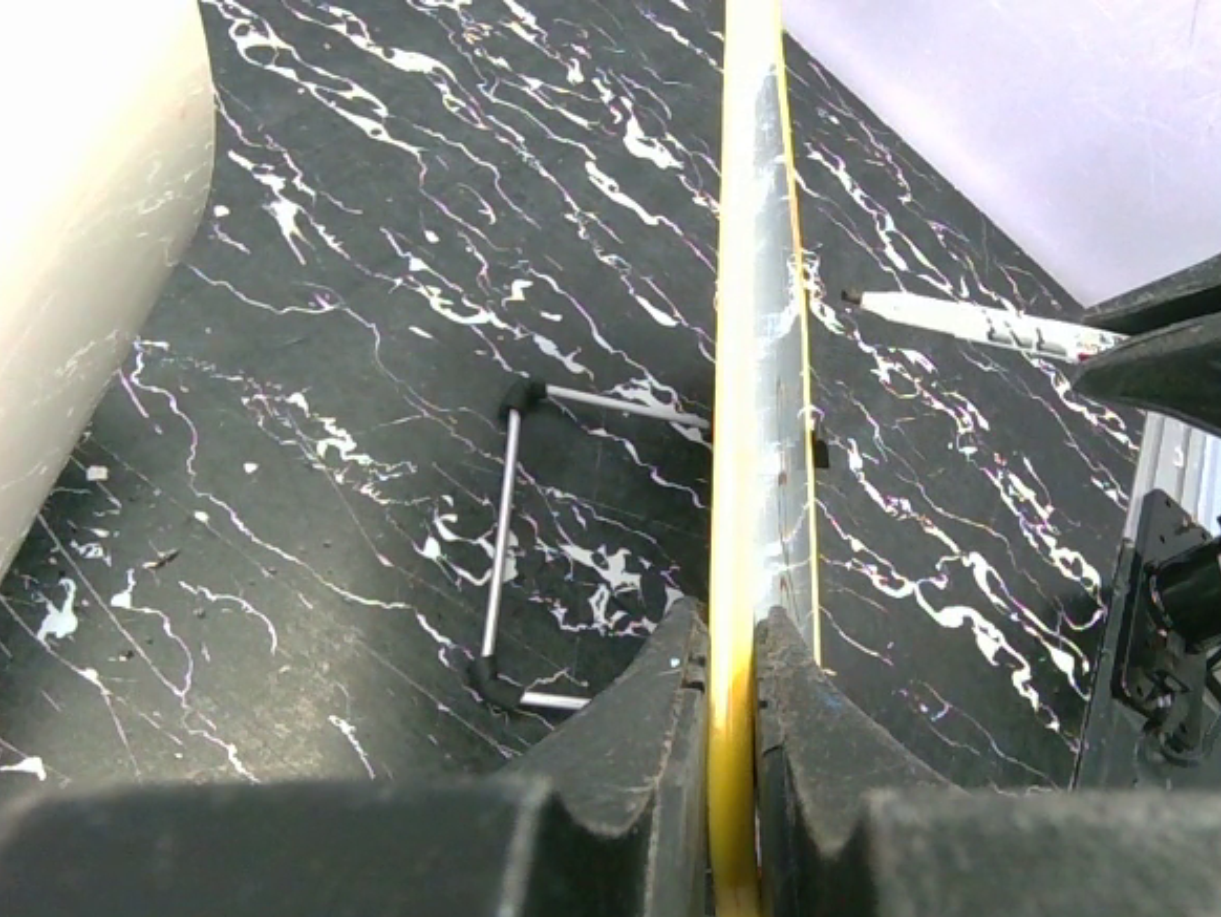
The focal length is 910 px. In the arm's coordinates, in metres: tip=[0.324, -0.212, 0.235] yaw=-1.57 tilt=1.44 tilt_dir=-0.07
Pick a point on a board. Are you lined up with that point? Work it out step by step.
Board: pixel (764, 487)
Going straight down, the gripper lands at: (730, 620)
Gap right in the picture ≈ -0.004 m
Gap up in the picture ≈ 0.015 m
Picture right, in the arm's axes = (cos(yaw), sin(yaw)) = (cos(-1.57), sin(-1.57)) = (0.001, -1.000)
Picture up, in the arm's axes = (-sin(yaw), cos(yaw)) = (1.000, 0.001)
Move = gap right × picture right + gap up × picture up = -0.004 × (0.001, -1.000) + 0.015 × (1.000, 0.001) = (0.015, 0.004) m
Target = tip + move = (0.324, -0.212) + (0.015, 0.004) = (0.339, -0.208) m
Length of the move = √(0.015² + 0.004²) = 0.016 m
Lined up (within 0.02 m)? 0.016 < 0.02, so yes
